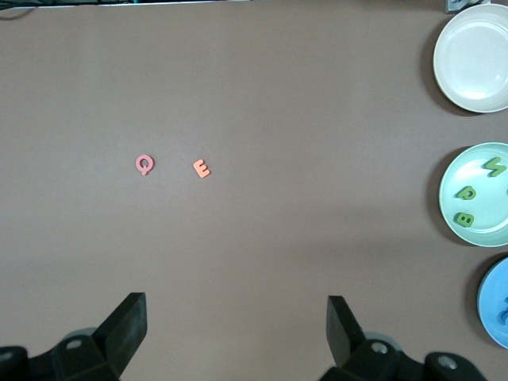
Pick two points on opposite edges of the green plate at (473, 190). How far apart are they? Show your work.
True size ≈ 18.6 cm
Opposite edges: (473, 146), (473, 244)
Size in pixels = 244 - 146 = 98 px
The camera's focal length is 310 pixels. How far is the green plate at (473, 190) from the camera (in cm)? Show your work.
Depth = focal length × true size / size in pixels = 310 × 18.6 / 98 = 58.8 cm
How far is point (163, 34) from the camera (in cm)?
58.8
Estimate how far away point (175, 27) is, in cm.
58.7
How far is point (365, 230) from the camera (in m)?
0.60
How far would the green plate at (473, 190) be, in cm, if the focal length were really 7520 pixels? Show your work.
Depth = focal length × true size / size in pixels = 7520 × 18.6 / 98 = 1427.3 cm
